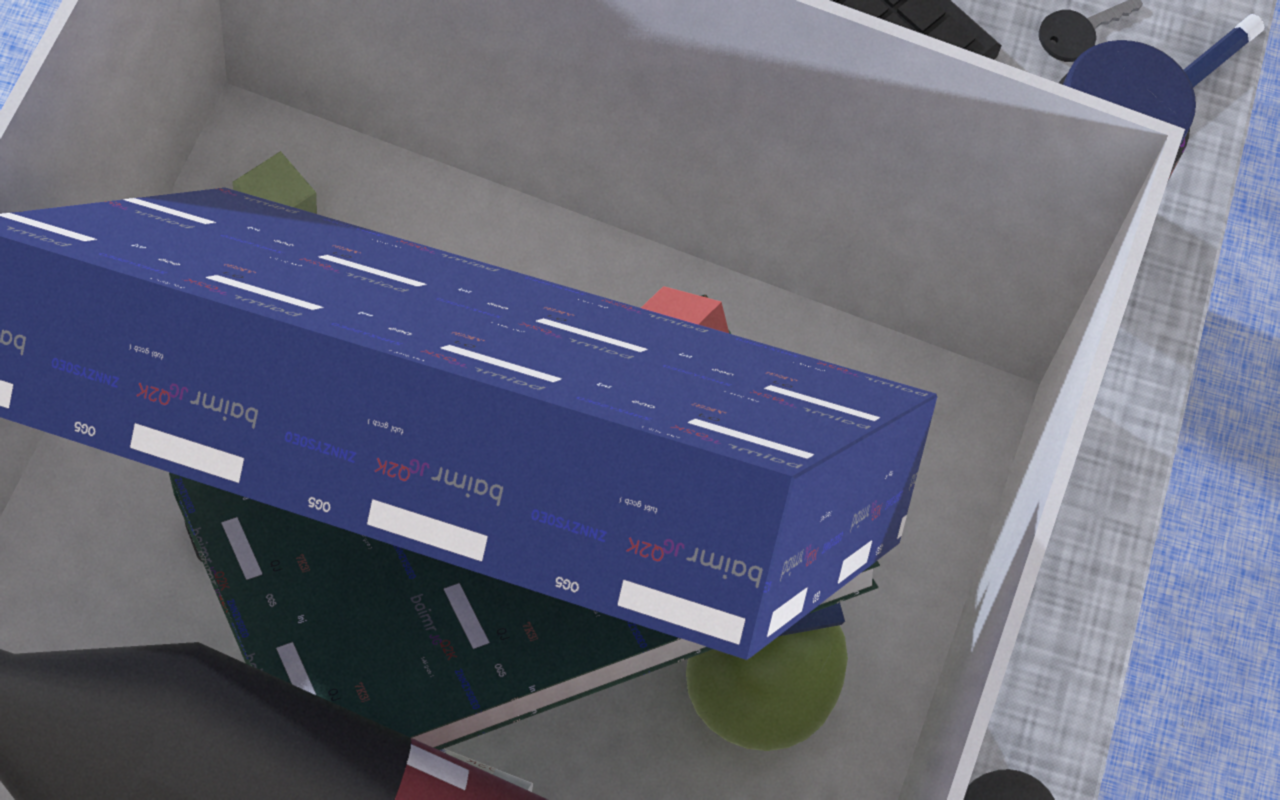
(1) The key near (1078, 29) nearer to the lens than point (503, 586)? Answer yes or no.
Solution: no
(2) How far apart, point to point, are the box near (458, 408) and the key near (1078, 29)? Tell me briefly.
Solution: The distance is about 564 mm.
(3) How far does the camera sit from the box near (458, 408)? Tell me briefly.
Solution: About 823 mm from the camera.
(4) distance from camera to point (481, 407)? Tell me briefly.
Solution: Roughly 821 mm.
